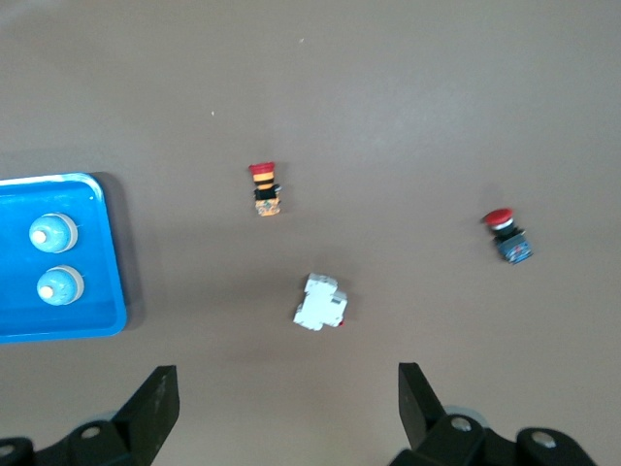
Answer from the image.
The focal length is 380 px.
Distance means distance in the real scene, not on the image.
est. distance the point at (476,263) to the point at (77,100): 0.664 m
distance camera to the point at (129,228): 0.602 m
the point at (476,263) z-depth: 0.582 m
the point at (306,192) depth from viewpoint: 0.576 m
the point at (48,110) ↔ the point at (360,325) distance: 0.594 m
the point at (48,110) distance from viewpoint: 0.573 m
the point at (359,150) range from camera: 0.559 m
